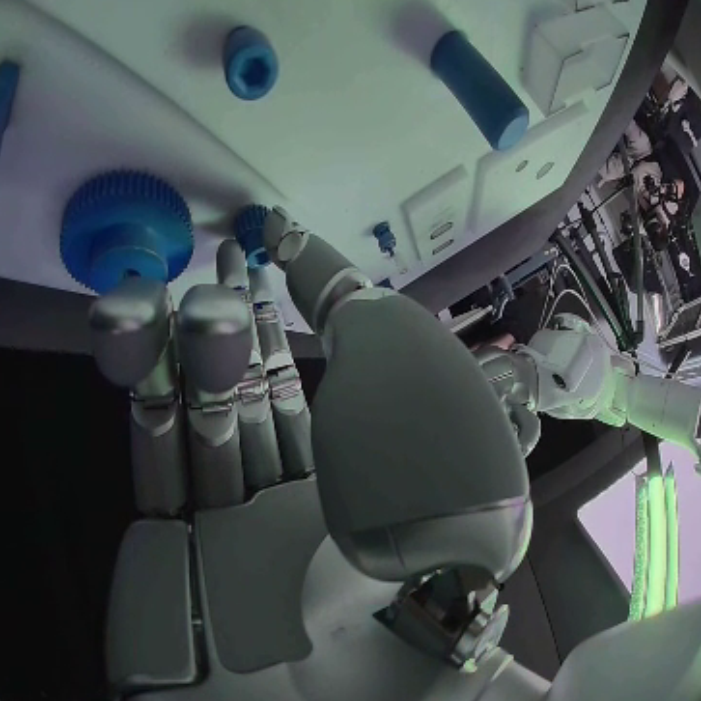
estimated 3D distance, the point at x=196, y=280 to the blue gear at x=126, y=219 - 76 mm
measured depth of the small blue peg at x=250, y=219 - 112 mm
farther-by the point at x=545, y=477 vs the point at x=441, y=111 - 2296 mm
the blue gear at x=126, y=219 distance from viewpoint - 69 mm
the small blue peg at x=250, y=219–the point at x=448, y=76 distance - 100 mm
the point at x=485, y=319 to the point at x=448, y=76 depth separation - 1460 mm
